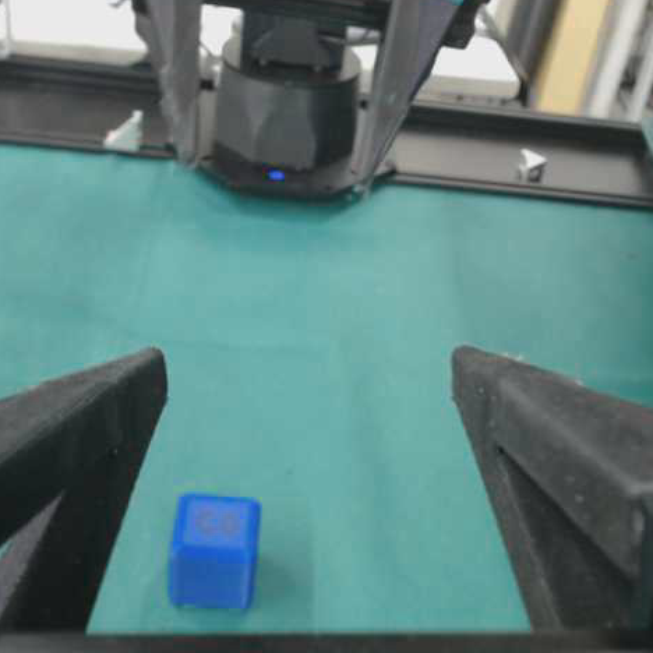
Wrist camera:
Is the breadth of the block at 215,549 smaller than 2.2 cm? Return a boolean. false
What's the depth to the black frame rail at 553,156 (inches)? The camera is 33.1 in from the black frame rail at 553,156.
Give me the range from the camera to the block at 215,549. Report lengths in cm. Roughly 40.1 cm.
